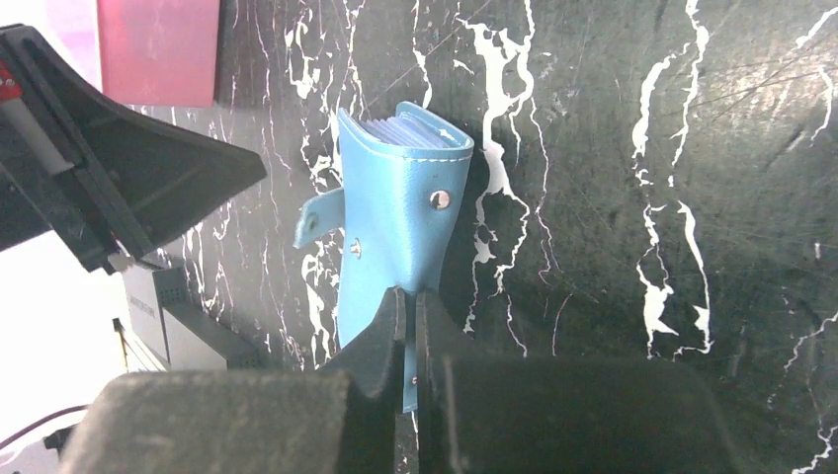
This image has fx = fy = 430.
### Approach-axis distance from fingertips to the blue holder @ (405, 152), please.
0.6 inches

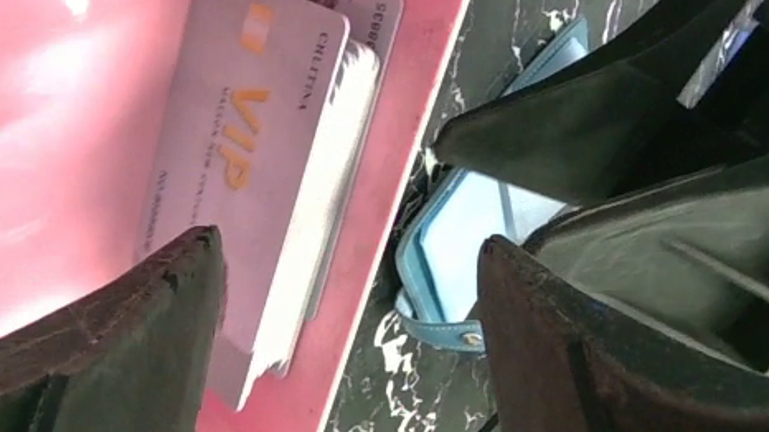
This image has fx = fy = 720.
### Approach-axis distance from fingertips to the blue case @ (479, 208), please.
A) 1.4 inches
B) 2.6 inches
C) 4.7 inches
C

